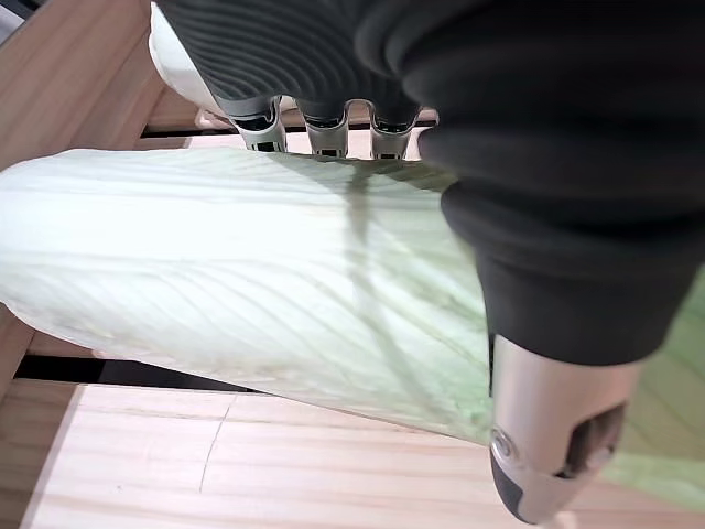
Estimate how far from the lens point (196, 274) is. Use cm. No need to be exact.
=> I'd say 10 cm.
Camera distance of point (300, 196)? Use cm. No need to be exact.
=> I'd say 11 cm.
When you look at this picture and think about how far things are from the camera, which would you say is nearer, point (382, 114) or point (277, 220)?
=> That would be point (277, 220).
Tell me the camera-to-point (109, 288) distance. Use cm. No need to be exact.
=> Point (109, 288) sits about 11 cm away.
